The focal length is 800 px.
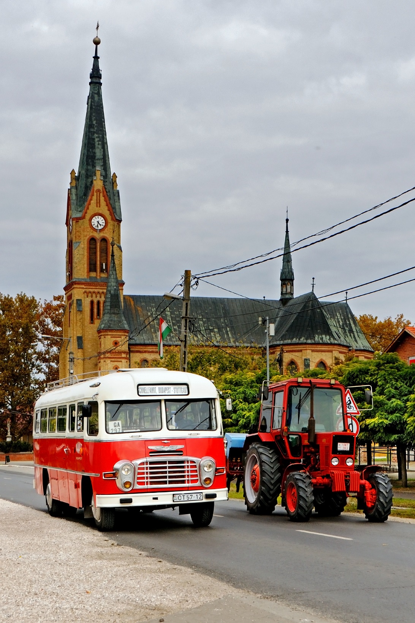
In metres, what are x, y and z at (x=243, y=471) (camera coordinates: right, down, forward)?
(0.82, 3.64, 18.08)

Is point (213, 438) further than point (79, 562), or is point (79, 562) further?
point (213, 438)

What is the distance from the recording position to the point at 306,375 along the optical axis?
39406 millimetres

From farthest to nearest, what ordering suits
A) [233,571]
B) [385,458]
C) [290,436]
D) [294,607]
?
[385,458] → [290,436] → [233,571] → [294,607]

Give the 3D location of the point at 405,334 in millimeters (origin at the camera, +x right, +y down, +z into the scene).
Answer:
(11354, 1342, 45656)

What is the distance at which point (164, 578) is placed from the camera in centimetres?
883

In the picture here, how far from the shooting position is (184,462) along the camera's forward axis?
1372 centimetres

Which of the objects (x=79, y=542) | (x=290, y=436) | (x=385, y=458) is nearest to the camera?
(x=79, y=542)

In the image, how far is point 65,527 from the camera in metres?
14.8

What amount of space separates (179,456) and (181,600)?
237 inches

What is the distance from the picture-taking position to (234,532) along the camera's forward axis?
1340cm

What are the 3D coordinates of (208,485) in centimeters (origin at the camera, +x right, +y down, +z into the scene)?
(2, 303, 1382)

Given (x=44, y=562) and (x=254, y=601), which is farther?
(x=44, y=562)

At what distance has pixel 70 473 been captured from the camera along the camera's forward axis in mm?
15688

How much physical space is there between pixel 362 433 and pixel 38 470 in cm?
1562

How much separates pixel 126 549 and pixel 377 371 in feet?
74.9

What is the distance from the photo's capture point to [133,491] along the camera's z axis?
13289 millimetres

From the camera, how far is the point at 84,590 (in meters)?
8.18

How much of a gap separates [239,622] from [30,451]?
74132 mm

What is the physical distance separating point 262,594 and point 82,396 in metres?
7.75

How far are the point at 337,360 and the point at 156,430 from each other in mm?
61165

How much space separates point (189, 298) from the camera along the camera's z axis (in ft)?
91.8

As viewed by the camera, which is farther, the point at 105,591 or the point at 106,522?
the point at 106,522
